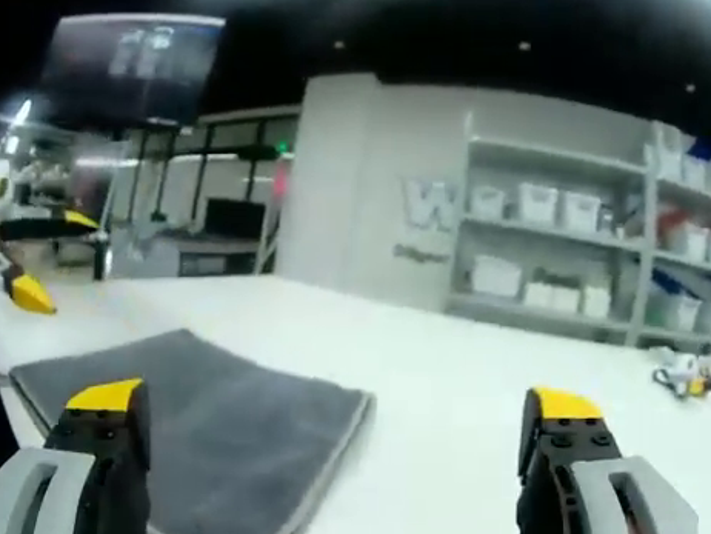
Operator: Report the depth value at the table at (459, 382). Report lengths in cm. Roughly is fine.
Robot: About 54 centimetres.
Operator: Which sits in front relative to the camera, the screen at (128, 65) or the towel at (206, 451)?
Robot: The towel.
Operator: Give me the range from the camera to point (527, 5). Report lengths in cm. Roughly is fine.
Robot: About 149 centimetres.
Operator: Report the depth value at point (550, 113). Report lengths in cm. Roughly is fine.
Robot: About 239 centimetres.
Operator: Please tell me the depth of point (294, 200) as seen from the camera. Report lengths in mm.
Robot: About 3018 millimetres.
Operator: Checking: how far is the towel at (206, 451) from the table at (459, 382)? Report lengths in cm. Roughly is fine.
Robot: About 44 centimetres.
